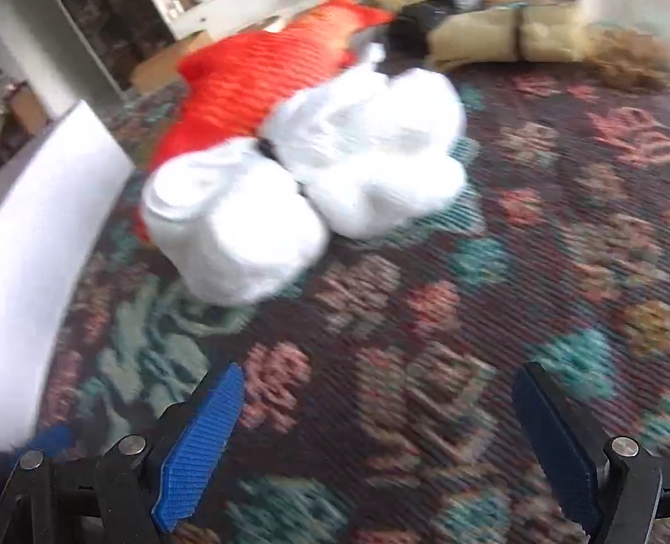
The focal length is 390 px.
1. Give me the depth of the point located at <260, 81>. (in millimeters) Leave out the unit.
202
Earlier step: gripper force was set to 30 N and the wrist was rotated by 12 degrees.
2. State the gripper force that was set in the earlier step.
The gripper force was set to 30 N.
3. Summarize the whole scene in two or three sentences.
White bundled cloth items lie next to a bright red textured item on a dark fabric with a colorful floral pattern. A tan roll with a dark band sits near the top right, and a plain white panel stands along the left side. Two black jaws with blue pads show at the bottom, and the picture is slightly blurry.
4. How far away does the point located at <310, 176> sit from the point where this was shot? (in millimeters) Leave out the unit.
157
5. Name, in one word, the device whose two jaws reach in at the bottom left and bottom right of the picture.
Gripper
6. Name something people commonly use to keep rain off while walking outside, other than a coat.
An umbrella
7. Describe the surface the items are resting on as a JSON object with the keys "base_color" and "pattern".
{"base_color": "dark", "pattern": "floral"}
